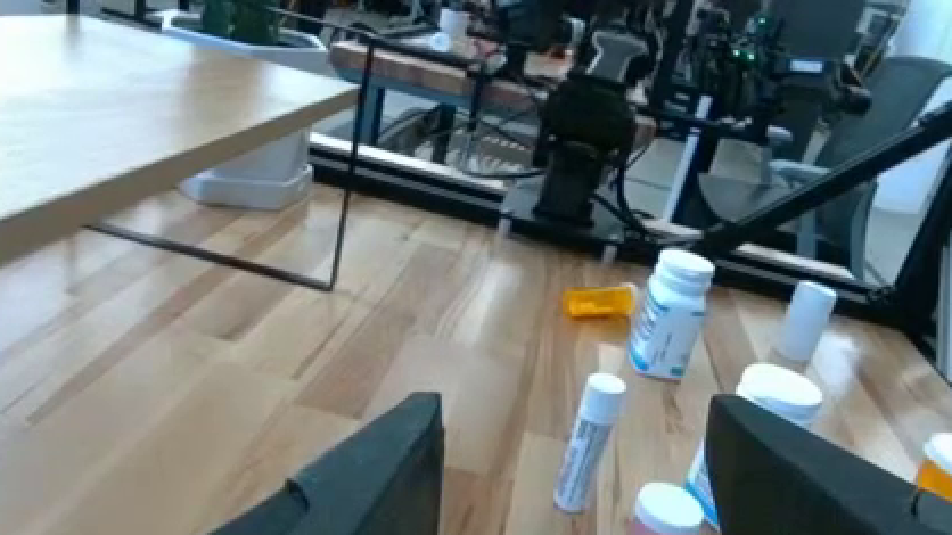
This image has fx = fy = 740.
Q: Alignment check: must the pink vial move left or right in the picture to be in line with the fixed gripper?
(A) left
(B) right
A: A
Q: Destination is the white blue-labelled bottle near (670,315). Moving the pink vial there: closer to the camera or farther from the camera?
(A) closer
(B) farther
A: B
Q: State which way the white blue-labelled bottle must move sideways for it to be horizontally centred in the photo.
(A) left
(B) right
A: A
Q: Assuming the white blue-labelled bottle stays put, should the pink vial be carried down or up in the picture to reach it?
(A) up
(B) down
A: A
